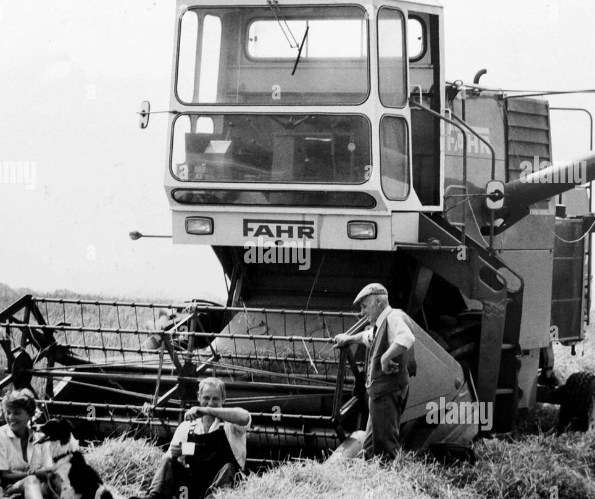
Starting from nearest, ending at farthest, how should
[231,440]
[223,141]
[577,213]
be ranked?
[231,440] < [223,141] < [577,213]

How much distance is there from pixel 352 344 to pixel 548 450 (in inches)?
82.2

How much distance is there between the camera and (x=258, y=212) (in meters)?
9.68

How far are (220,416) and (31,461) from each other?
4.18ft

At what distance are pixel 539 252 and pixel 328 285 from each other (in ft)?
7.97

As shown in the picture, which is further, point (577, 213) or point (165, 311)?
point (577, 213)

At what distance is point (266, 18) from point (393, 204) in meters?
1.90

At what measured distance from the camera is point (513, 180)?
11958 mm

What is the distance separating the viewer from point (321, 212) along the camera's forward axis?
962 centimetres

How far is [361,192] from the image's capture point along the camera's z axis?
31.3 feet

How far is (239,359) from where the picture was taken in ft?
31.7

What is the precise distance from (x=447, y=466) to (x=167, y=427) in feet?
6.80

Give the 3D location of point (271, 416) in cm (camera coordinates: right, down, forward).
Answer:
(-19, 122, 884)

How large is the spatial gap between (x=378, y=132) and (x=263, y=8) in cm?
147

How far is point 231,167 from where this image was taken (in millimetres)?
9740

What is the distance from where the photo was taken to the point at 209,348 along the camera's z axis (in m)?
10.0

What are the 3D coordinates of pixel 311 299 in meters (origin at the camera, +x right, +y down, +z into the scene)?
(0.12, 0.43, 10.39)

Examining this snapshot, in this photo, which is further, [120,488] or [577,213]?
[577,213]

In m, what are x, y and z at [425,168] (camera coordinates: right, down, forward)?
(1.09, -0.69, 10.36)

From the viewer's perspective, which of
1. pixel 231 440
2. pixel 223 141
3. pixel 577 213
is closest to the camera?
pixel 231 440

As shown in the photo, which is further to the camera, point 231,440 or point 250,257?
point 250,257

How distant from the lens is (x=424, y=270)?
33.5ft

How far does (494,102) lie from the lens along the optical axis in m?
12.0
